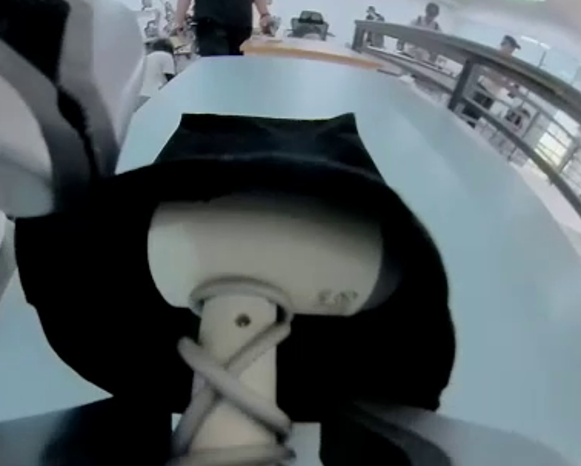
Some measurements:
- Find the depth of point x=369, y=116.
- 17.1 in
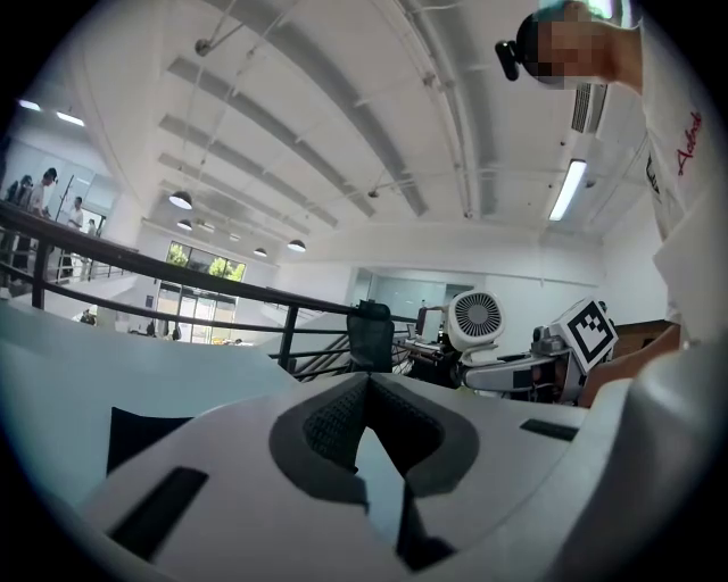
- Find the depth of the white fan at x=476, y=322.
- 7.2 in
